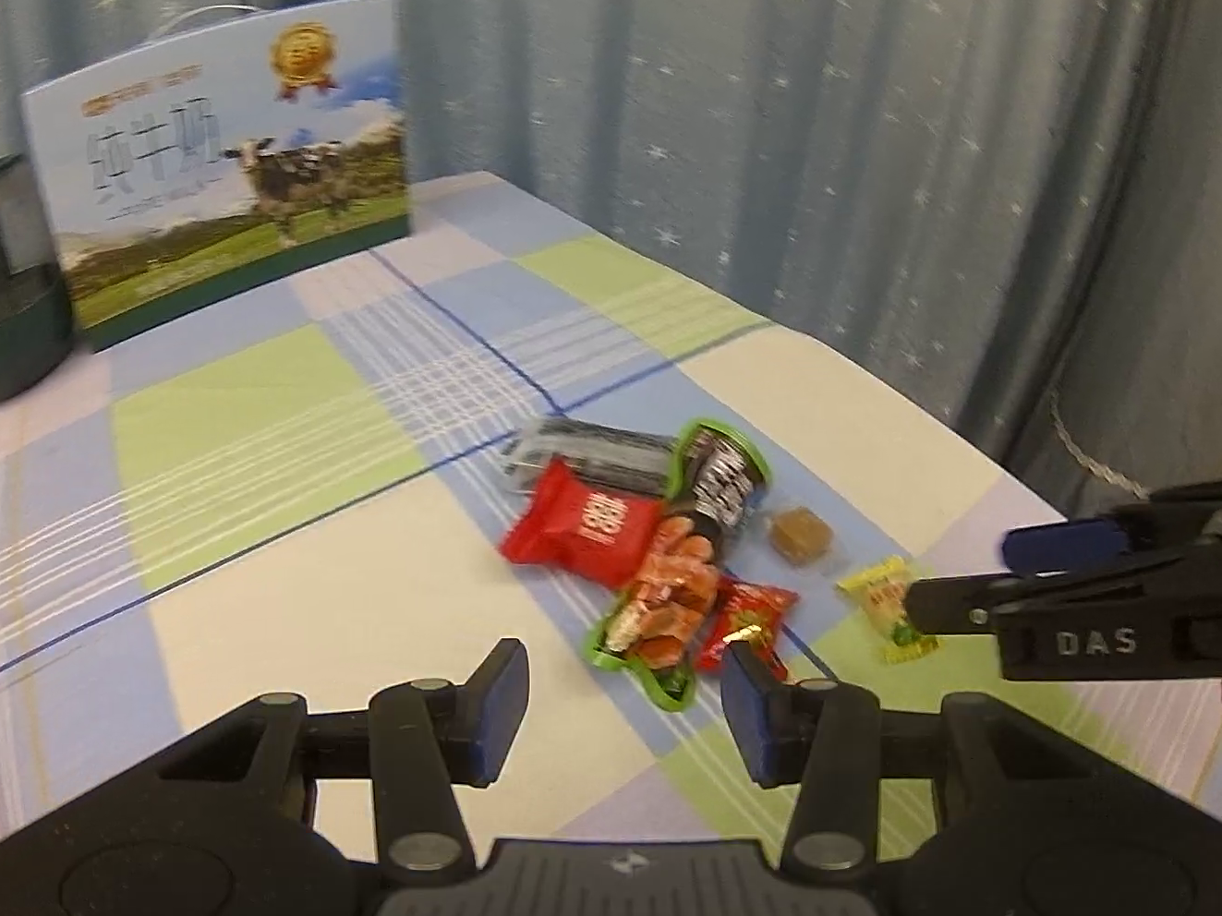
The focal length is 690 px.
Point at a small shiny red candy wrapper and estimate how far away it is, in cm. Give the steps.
Pixel: (581, 529)
Opposite edges: (528, 507), (644, 556)
Size in pixels = sqrt((644 - 528)^2 + (556 - 507)^2) = 126 px
Actual size ≈ 4.9 cm
Depth = focal length * actual size / size in pixels = 690 * 4.9 / 126 = 26.8 cm
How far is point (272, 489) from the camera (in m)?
0.297
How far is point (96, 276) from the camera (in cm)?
35.7
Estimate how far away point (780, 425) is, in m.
0.355
